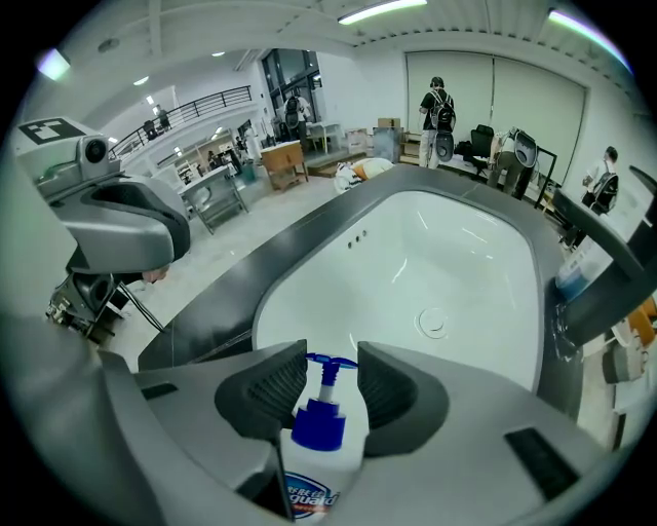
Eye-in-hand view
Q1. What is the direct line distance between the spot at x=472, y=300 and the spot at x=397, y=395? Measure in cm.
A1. ~32.0 centimetres

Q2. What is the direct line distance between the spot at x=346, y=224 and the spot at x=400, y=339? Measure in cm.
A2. ~23.8 centimetres

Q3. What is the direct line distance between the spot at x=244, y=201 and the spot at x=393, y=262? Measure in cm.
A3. ~278.7 centimetres

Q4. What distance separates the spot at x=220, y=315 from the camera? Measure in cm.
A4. ~16.6 centimetres

